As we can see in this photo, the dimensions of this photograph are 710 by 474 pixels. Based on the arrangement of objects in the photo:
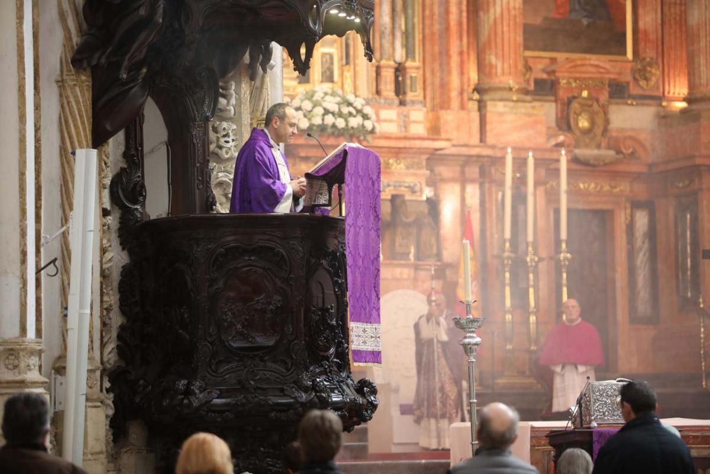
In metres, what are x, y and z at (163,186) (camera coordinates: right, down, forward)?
(-1.37, -0.36, 18.98)

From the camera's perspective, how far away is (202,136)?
1927cm

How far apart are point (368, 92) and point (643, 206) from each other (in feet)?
15.9

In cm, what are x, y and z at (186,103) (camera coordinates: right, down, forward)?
(-121, -95, 1905)

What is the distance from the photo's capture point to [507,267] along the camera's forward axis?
1411 inches

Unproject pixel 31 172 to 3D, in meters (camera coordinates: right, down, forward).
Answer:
(-1.82, -0.36, 14.95)

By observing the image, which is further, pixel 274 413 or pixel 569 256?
pixel 569 256

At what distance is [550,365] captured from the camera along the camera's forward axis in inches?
1356

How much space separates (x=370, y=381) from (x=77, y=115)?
258 centimetres

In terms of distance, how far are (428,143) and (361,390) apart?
18.2m

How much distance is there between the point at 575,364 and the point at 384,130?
410cm

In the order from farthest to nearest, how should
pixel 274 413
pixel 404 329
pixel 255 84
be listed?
1. pixel 404 329
2. pixel 255 84
3. pixel 274 413

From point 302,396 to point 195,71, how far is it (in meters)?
3.77

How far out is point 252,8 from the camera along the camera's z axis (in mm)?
17375

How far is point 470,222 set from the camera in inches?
1400

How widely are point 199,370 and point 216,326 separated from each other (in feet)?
0.99

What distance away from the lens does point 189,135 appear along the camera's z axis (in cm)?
1914

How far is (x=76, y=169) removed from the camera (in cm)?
1312

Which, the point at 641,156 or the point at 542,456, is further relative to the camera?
the point at 641,156

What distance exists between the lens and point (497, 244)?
36.4 meters

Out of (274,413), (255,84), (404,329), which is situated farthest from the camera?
(404,329)

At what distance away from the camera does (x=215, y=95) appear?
19234mm

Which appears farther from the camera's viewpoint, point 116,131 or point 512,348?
point 512,348
